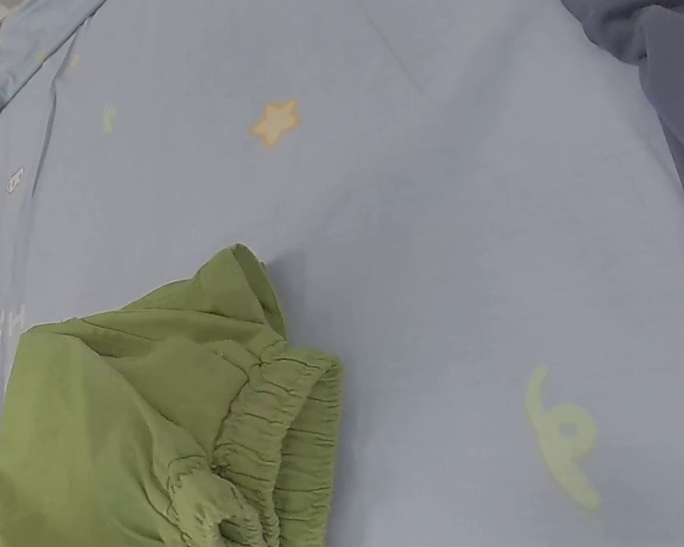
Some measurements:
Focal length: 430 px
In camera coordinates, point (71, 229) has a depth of 352 mm.
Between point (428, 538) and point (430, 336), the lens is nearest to point (428, 538).
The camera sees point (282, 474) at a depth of 156 mm.
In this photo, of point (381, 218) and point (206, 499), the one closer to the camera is point (206, 499).
